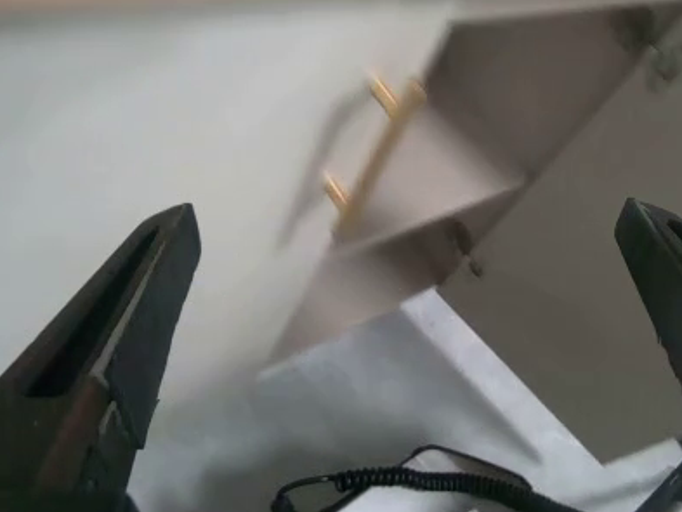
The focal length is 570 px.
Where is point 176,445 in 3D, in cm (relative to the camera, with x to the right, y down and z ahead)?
(-23.4, 27.0, 82.8)

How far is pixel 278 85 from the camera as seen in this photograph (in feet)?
0.838

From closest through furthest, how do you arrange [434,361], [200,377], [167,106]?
1. [167,106]
2. [200,377]
3. [434,361]

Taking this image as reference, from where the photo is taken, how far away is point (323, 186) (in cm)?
37.7

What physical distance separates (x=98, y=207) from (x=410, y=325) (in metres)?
0.854

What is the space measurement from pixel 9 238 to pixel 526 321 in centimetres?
76.0

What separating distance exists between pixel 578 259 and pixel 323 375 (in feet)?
1.475

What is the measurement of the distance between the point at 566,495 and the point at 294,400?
0.523 meters

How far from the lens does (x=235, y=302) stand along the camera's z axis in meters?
0.470

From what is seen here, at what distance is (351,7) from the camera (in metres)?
0.237

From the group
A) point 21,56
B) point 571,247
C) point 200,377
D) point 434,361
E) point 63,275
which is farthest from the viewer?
point 434,361

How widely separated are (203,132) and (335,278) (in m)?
0.672

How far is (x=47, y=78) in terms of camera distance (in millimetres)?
183

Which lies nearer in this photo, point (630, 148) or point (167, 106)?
point (167, 106)

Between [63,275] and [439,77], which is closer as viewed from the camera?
[63,275]

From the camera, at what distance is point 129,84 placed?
0.204 meters

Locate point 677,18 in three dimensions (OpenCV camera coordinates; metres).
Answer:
(0.345, -0.243, 0.553)

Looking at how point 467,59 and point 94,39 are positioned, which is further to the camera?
point 467,59

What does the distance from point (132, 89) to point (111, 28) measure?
0.030 m

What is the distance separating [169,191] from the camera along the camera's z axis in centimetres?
27.8

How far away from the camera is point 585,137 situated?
67.3 cm

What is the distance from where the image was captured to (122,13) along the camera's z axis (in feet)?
0.579

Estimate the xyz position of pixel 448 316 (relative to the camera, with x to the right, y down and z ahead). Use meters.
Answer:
(0.213, 0.118, 1.100)
